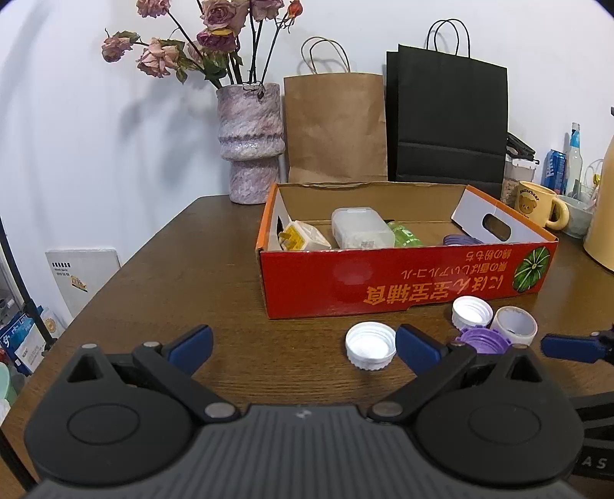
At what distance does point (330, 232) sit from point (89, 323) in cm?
34.9

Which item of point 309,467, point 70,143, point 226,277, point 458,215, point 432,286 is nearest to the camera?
point 309,467

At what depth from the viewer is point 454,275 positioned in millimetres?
242

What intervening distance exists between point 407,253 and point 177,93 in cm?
64.9

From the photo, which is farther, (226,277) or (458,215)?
(458,215)

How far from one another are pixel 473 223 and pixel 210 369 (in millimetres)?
420

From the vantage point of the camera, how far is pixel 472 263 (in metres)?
0.24

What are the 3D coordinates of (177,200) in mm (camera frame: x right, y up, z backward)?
(-335, 145, -691)

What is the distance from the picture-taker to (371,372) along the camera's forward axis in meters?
0.20

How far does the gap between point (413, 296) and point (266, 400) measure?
0.16 meters

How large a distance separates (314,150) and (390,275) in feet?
1.33

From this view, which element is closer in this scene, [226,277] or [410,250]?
[410,250]

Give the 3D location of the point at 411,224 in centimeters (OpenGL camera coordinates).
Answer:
(17.9, 5.3, -45.6)

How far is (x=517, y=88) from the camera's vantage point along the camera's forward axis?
1.605 ft

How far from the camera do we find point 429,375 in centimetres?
7.4

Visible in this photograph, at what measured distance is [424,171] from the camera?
0.51 metres

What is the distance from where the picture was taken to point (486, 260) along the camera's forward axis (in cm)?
23.5

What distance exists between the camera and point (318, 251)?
0.22 m

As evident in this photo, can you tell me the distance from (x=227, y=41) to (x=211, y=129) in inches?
10.67

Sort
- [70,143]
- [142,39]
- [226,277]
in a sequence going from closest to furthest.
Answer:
[226,277], [142,39], [70,143]

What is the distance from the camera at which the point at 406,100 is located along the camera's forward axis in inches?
18.07

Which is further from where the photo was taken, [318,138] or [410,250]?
[318,138]

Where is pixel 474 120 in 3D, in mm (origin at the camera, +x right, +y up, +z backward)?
(344, 274, -457)
